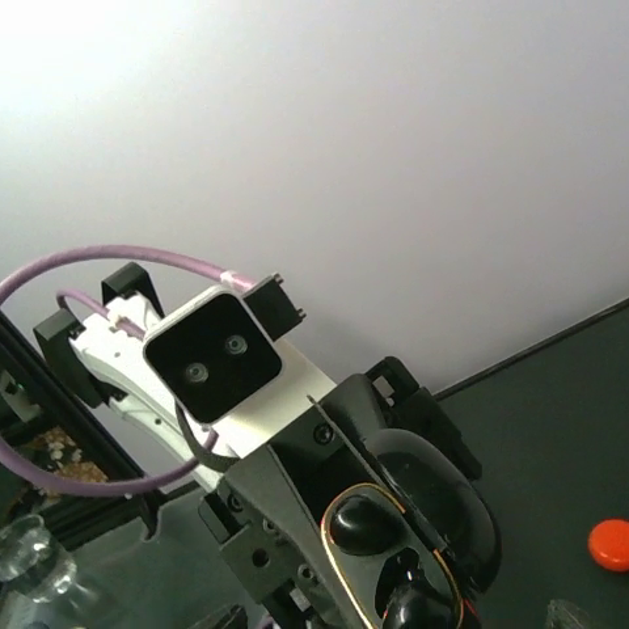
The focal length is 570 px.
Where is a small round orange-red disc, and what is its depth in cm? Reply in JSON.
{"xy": [617, 544], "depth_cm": 52.5}
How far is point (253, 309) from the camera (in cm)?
22.4
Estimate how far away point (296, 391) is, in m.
0.24
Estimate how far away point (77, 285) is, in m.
0.67
